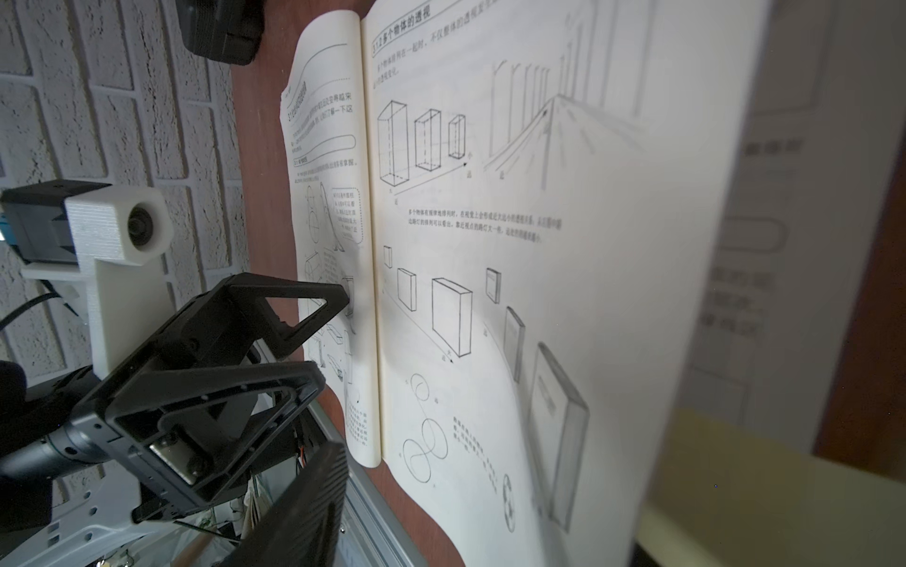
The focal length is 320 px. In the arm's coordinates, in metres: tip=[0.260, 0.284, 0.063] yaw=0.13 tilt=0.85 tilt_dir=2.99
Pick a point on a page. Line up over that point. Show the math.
Page: pixel (555, 119)
Spot straight below the gripper: (524, 398)
Gap right in the picture: about 0.004 m
Gap up in the picture: about 0.092 m
Picture right, in the arm's axes = (cos(yaw), sin(yaw)) = (cos(0.13), sin(0.13)) = (0.992, 0.130)
Picture up, in the arm's axes = (-sin(yaw), cos(yaw)) = (-0.130, 0.992)
Move = gap right * picture right + gap up * picture up = 0.004 * (0.992, 0.130) + 0.092 * (-0.130, 0.992) = (-0.008, 0.092) m
Target = tip + move = (0.260, 0.284) + (-0.008, 0.092) = (0.252, 0.376) m
Length of the move = sqrt((-0.008)^2 + 0.092^2) = 0.092 m
Lined up before the move (within 0.02 m)? 0.092 >= 0.02, so no
